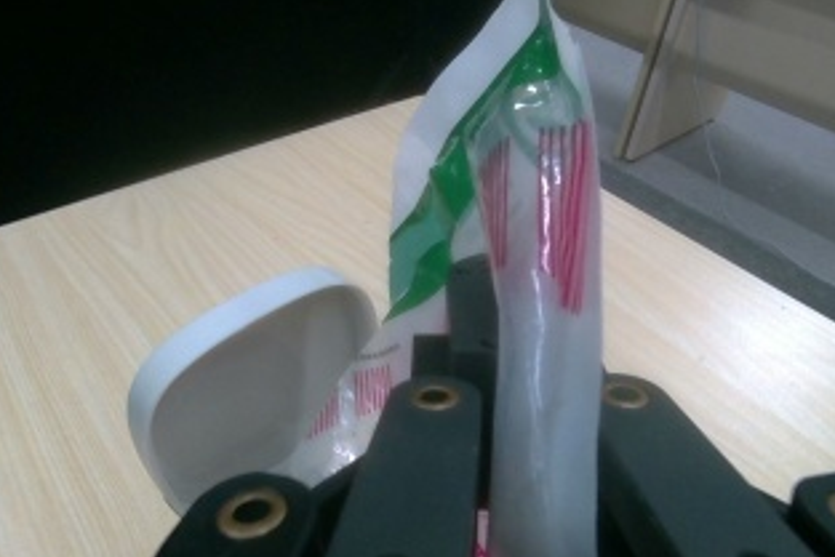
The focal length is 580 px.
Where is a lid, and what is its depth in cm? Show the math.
Location: (249, 369)
Edge pixels: (139, 449), (370, 311)
Span in the image = √((370 − 139)² + (449 − 311)²) = 269 px
Physical span ≈ 7.2 cm
Depth = focal length × physical span / span in the image = 580 × 7.2 / 269 = 15.5 cm
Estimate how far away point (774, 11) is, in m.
1.322
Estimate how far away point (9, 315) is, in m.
0.365
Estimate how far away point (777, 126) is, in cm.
202.2
